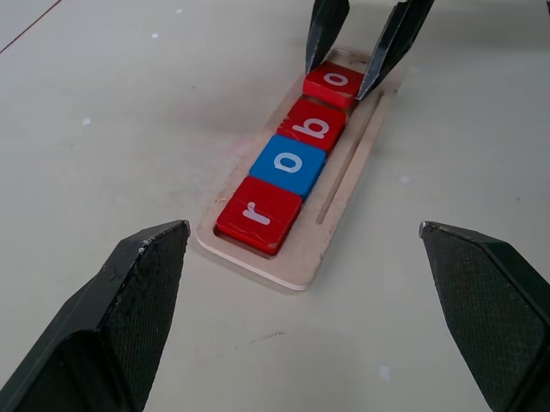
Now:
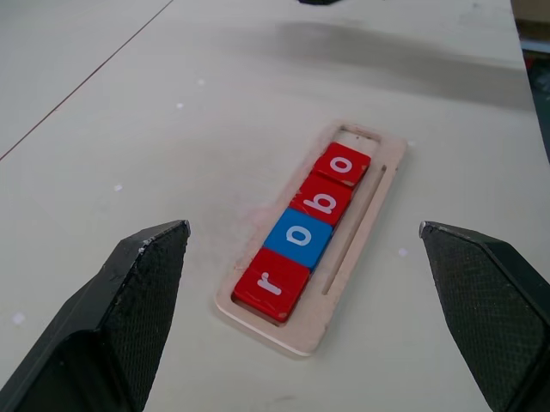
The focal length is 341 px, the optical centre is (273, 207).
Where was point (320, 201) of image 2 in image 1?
[311, 126]
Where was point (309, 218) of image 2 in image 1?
[299, 144]
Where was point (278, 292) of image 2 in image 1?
[267, 222]
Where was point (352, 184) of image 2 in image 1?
[347, 107]
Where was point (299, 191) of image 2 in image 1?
[287, 117]
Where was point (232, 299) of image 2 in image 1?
[215, 233]
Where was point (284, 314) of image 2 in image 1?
[274, 245]
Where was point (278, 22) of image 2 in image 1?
out of view
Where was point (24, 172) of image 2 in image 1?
out of view
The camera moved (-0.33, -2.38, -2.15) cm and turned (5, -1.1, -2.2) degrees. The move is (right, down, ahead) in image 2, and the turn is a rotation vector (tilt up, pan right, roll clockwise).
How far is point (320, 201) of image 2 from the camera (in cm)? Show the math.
In image 1: (311, 126)
Lens distortion: small
Corrected for the turn = (311, 126) rotated by (-5, 1.1, 2.2) degrees = (319, 158)
Shift in y = 158 - 201 = -43 px
Pixels from centre = 158 - 207 = -49 px
Depth = (focal length * move down - pixels from centre * move ahead) / shift = (341 * (-2.38) - (-49) * (-2.15)) / (-43) = (-811.58 - 105.35) / (-43) = -916.93 / (-43) = 21.3 cm
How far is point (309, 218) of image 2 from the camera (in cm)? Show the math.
In image 1: (299, 144)
Lens distortion: small
Corrected for the turn = (299, 144) rotated by (-5, 1.1, 2.2) degrees = (307, 175)
Shift in y = 175 - 218 = -43 px
Pixels from centre = 175 - 207 = -32 px
Depth = (focal length * move down - pixels from centre * move ahead) / shift = (341 * (-2.38) - (-32) * (-2.15)) / (-43) = (-811.58 - 68.8) / (-43) = -880.38 / (-43) = 20.5 cm
